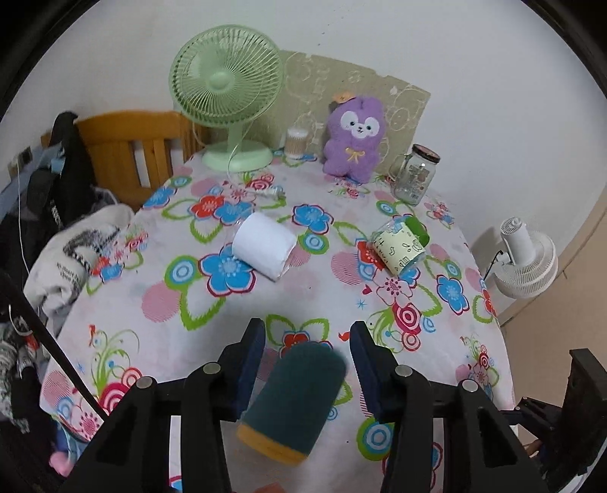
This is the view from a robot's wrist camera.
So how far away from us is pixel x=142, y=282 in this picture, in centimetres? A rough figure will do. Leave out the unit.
26
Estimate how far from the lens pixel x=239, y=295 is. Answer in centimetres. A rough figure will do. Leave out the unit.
28
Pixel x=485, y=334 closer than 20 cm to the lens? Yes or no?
No.
